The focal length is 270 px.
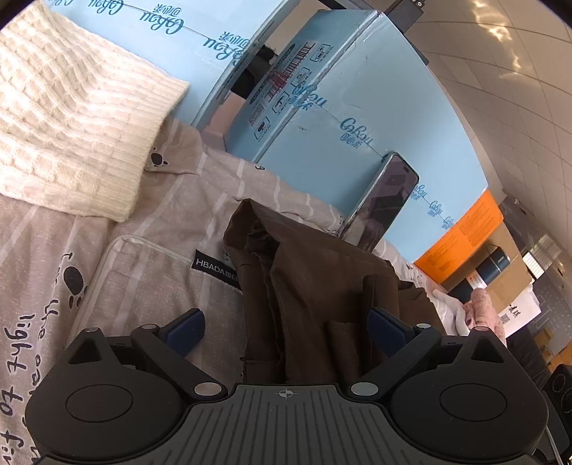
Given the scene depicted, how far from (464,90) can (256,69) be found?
12.713 feet

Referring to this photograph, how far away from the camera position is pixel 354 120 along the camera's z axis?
0.291 meters

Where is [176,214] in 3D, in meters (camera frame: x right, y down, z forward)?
(-0.088, -0.025, 0.197)

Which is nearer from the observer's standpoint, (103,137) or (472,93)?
(103,137)

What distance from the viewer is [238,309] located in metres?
0.179

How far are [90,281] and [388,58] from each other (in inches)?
13.77

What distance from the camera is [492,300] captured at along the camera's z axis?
762mm

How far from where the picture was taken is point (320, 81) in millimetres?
247

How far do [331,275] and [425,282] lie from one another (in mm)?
505

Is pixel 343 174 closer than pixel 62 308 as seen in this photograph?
No

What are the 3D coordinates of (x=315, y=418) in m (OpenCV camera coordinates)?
(0.006, 0.038, 0.050)

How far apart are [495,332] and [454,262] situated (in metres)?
0.246

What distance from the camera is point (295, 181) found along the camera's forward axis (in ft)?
1.095

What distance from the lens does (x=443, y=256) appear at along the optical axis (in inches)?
25.85

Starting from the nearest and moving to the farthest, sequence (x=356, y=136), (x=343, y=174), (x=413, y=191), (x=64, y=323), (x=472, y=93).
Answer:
1. (x=64, y=323)
2. (x=356, y=136)
3. (x=343, y=174)
4. (x=413, y=191)
5. (x=472, y=93)

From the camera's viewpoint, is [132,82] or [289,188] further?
[289,188]

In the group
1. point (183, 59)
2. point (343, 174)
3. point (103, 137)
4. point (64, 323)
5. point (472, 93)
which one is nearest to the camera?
point (64, 323)

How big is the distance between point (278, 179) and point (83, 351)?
279 mm

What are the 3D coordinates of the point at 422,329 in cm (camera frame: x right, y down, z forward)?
(5.3, 3.3, 9.2)

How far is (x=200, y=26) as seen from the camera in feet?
0.640

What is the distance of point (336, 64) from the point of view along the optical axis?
236mm

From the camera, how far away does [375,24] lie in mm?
205

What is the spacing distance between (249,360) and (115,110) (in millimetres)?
210
